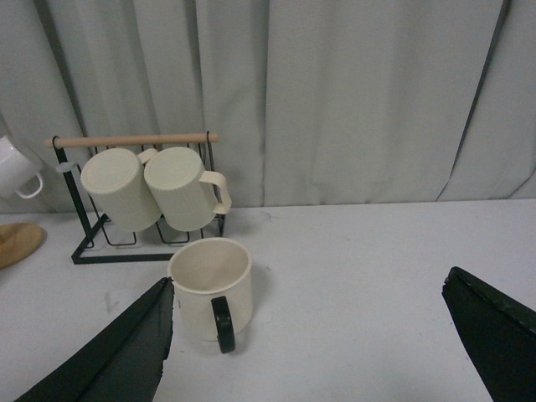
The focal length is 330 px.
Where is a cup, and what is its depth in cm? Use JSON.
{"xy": [209, 271], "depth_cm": 43.7}
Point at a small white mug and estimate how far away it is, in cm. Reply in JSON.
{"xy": [179, 182], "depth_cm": 40.9}
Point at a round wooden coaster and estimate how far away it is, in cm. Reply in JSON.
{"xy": [21, 239], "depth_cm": 54.9}
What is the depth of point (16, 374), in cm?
35.5
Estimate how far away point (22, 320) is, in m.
0.417
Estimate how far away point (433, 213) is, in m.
0.601
